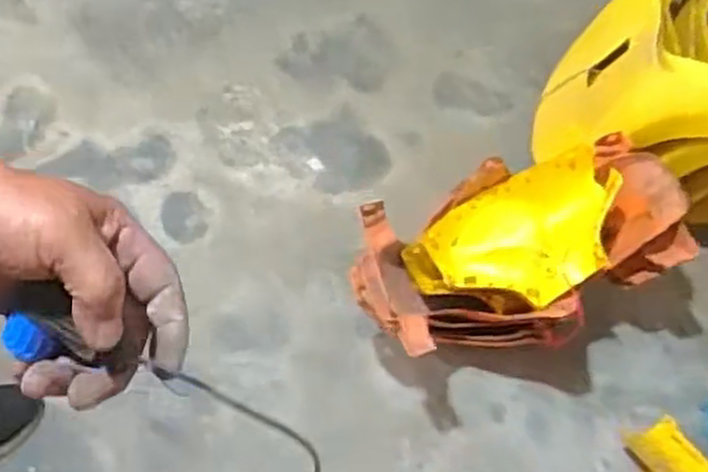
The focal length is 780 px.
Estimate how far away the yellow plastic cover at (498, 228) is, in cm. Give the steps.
Opposite edges: (417, 289), (620, 179)
True size ≈ 34.1 cm
Size in pixels = sqrt((620 - 417)^2 + (289 - 179)^2) = 231 px
Depth = focal length * true size / size in pixels = 780 * 34.1 / 231 = 115.1 cm
